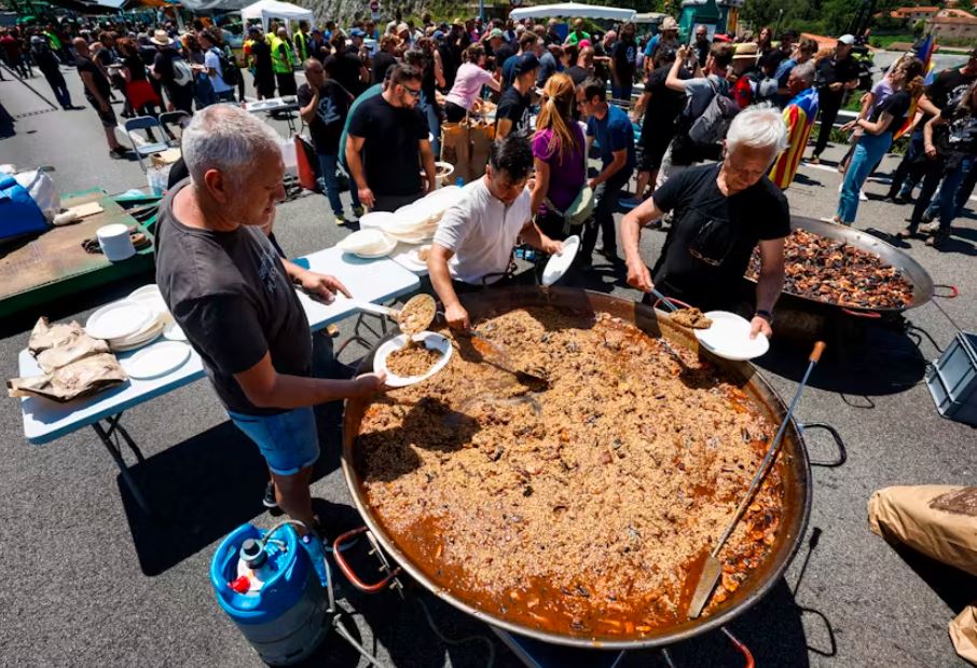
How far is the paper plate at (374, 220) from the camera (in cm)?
423.4
